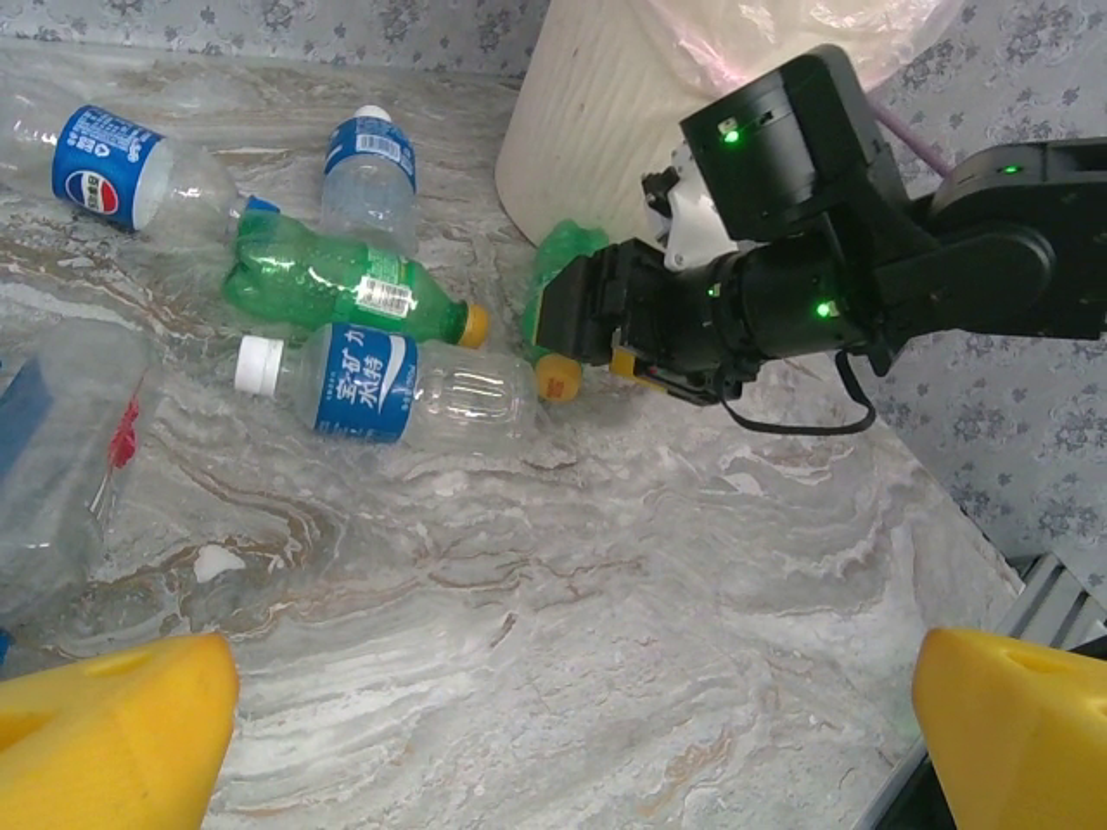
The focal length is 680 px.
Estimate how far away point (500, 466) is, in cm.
43.0
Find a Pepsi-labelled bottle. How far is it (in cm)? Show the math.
Position in the image: (159, 185)
Opposite edges: (107, 218), (143, 128)
Span in pixels = sqrt((143 - 107)^2 + (218 - 128)^2) = 97 px
Real span: about 5.6 cm
Depth = focal length * real span / span in pixels = 680 * 5.6 / 97 = 39.3 cm
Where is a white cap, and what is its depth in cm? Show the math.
Position in the image: (260, 353)
Opposite edges: (254, 394), (263, 337)
Span in pixels = sqrt((263 - 254)^2 + (394 - 337)^2) = 58 px
Real span: about 3.0 cm
Depth = focal length * real span / span in pixels = 680 * 3.0 / 58 = 35.2 cm
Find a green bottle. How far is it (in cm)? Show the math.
Position in the image: (294, 275)
Opposite edges: (236, 254), (484, 337)
Span in pixels = sqrt((484 - 236)^2 + (337 - 254)^2) = 262 px
Real span: about 15.6 cm
Depth = focal length * real span / span in pixels = 680 * 15.6 / 262 = 40.5 cm
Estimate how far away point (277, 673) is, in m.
0.307
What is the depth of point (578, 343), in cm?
37.2
